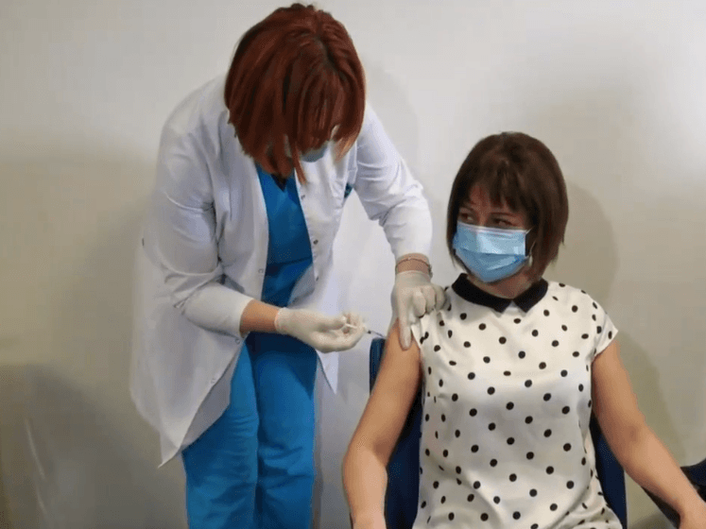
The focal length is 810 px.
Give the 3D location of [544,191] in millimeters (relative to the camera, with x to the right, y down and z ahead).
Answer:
(323, -123, 1364)

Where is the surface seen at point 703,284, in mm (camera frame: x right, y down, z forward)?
(929, 54, 2145)

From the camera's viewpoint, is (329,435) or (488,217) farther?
(329,435)

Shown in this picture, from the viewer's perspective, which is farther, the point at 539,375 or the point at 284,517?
the point at 284,517

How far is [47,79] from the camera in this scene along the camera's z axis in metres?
1.78

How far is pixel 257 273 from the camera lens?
5.08ft

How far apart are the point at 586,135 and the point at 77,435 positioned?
146 cm

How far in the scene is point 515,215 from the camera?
1376 mm

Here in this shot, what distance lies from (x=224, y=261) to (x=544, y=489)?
0.72 m

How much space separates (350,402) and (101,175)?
2.71ft

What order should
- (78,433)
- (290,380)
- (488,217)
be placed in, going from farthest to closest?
(78,433), (290,380), (488,217)

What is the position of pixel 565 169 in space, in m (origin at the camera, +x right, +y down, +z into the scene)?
(0.53, -0.23, 2.00)

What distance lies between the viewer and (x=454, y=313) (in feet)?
4.86

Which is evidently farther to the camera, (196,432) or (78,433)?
(78,433)

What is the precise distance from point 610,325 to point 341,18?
91 cm

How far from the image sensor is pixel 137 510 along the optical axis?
6.88 feet

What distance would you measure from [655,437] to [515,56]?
0.94 m

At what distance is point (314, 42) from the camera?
50.0 inches

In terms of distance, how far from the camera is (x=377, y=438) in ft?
4.65

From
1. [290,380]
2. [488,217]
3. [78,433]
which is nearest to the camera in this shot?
[488,217]

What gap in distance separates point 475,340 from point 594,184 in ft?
2.54

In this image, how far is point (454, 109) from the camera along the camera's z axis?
75.4 inches

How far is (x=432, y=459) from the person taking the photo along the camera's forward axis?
1.45 meters
